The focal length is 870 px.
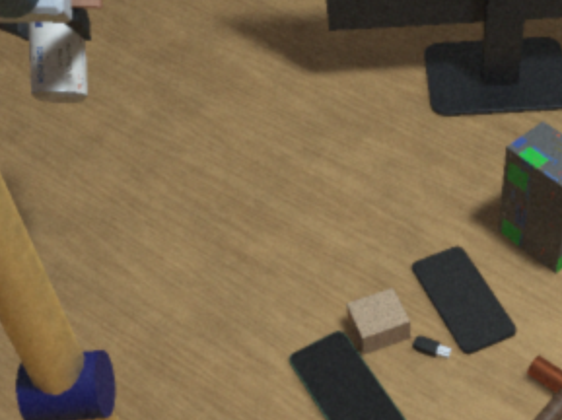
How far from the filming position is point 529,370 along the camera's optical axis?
0.98 meters

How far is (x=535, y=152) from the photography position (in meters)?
1.02

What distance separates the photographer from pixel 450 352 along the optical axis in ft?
3.35

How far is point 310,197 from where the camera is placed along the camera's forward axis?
1.23 meters

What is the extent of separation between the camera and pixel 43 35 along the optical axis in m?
0.92

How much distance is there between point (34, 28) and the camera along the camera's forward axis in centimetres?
92.4

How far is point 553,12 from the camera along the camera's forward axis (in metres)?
1.26

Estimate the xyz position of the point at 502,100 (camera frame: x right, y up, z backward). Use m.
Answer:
(0.334, 0.167, -1.307)

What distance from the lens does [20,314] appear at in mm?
736
